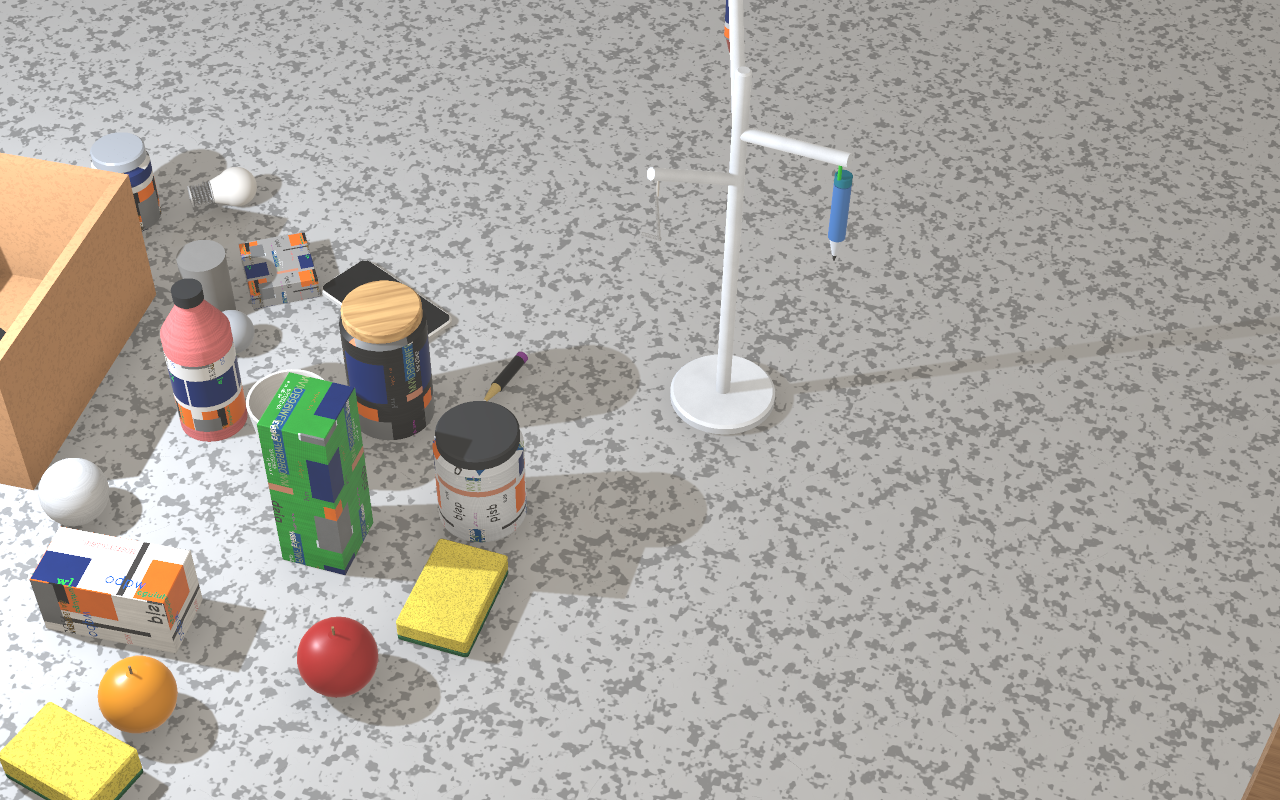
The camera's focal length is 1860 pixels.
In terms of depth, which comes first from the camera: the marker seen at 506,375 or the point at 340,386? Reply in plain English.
the point at 340,386
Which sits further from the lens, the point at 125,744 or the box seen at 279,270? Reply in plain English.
The box seen at 279,270 is the farther one.
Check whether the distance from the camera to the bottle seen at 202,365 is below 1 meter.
Nope
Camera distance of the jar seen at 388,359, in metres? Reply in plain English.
I'd estimate 1.83 meters.
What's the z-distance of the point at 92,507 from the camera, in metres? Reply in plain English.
Somewhere near 1.80 meters.
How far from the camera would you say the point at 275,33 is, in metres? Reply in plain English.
Depth: 2.43 meters.
